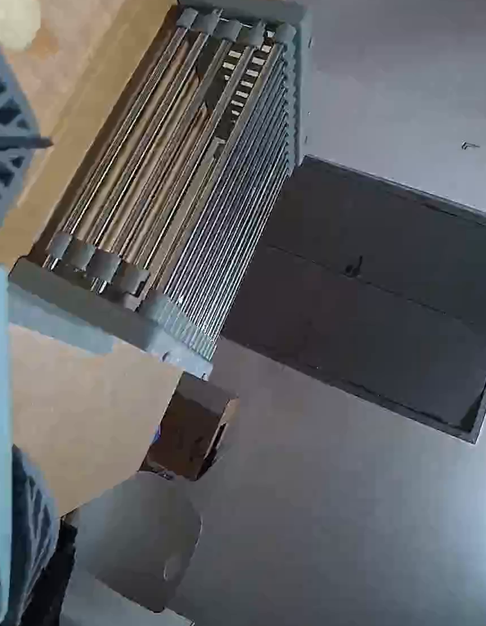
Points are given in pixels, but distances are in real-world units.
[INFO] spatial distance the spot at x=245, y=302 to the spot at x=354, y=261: 0.86 m
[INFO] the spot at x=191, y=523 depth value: 1.94 m
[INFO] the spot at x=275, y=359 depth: 4.20 m
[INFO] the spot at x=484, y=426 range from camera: 4.07 m
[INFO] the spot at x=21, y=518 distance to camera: 0.17 m
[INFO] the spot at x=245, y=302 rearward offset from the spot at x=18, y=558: 4.08 m
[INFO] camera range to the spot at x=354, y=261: 4.20 m
